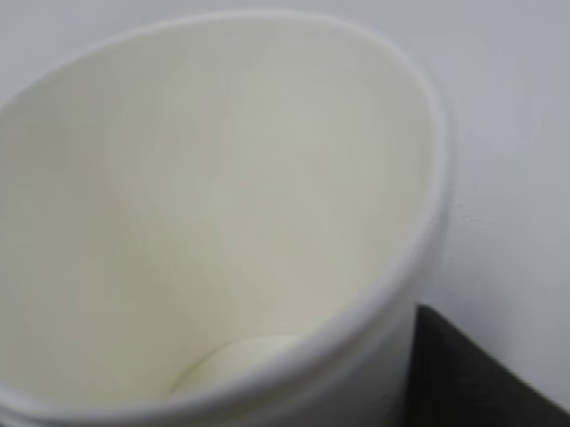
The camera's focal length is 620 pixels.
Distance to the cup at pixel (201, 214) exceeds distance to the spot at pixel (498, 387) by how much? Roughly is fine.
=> 4 cm
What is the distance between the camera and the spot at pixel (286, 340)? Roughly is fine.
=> 16 cm
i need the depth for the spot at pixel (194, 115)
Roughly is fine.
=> 11 cm
